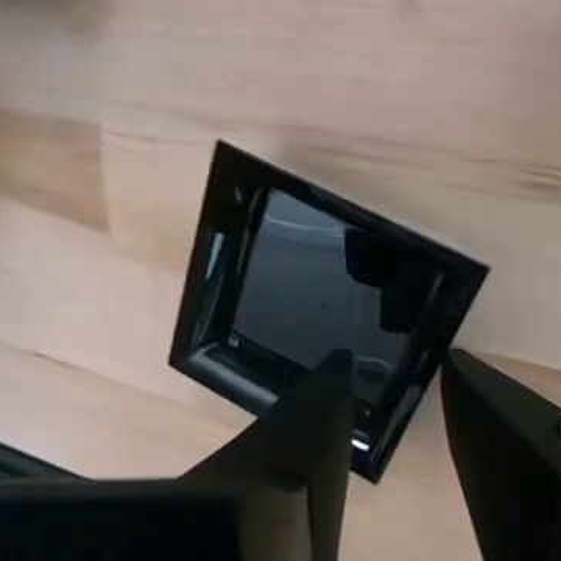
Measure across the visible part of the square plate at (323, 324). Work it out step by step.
Actual size ≈ 5.9 cm
Opposite edges: (191, 255), (432, 375)
Size in pixels = √((432 - 191)² + (375 - 255)²) = 269 px
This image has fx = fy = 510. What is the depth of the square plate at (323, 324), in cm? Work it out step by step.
Depth = focal length · actual size / size in pixels = 510 · 5.9 / 269 = 11.2 cm
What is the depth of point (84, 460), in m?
0.187
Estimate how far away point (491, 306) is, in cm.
11.1
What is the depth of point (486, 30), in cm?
9.3
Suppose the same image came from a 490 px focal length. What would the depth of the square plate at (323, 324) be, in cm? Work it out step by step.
Depth = focal length · actual size / size in pixels = 490 · 5.9 / 269 = 10.7 cm
